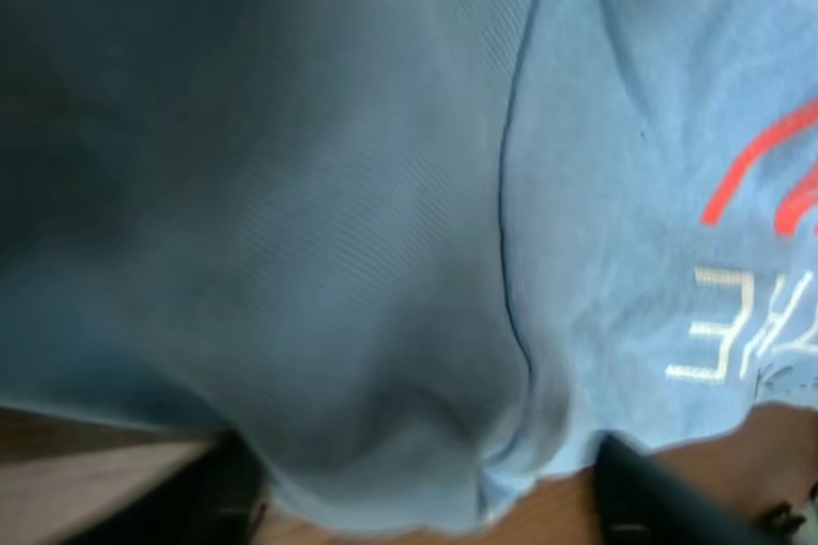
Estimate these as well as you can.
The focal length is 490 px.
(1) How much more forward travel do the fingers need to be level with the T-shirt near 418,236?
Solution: 8mm along the approach axis.
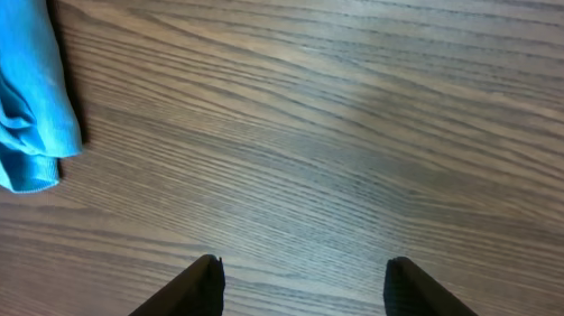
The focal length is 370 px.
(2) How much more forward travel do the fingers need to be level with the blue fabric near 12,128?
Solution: 165mm along the approach axis.
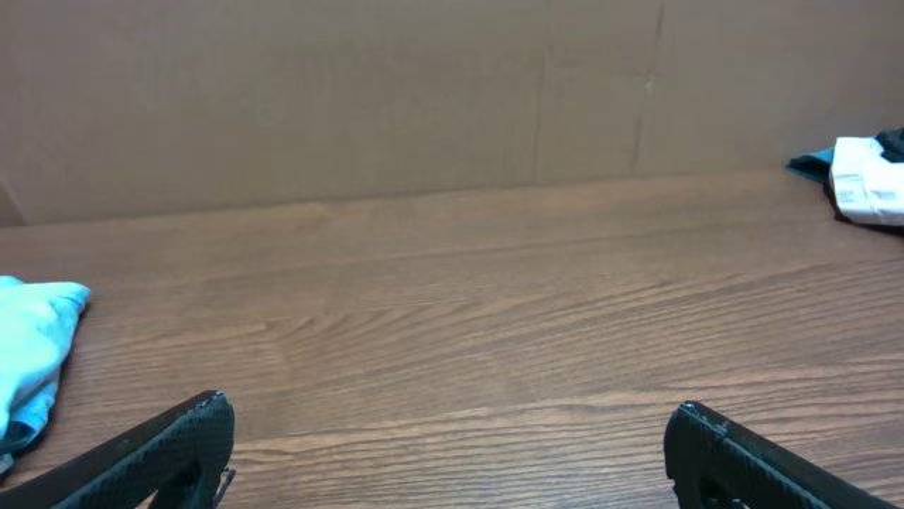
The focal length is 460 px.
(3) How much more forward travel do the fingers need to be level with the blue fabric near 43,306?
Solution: 232mm along the approach axis.
